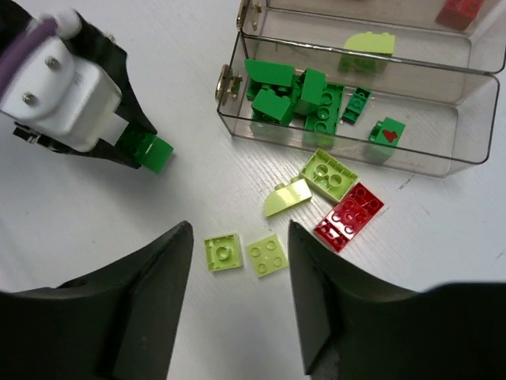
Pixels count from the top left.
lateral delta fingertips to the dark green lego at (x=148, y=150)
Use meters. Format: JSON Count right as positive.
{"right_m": -0.098}
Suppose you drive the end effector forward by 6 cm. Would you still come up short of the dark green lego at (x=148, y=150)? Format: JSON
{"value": true}
